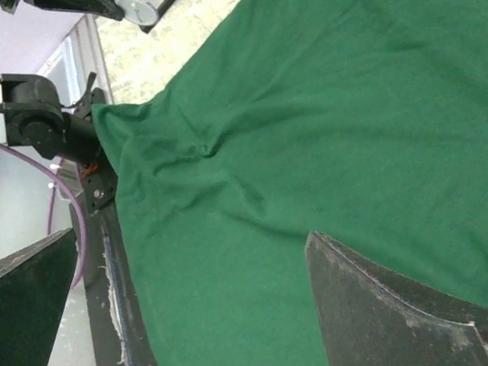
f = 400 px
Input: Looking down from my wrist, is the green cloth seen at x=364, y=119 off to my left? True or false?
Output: False
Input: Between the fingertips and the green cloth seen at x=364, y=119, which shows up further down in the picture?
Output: The fingertips
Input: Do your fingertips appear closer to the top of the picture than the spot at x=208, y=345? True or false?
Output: True
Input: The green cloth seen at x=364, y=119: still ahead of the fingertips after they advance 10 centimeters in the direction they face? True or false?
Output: True
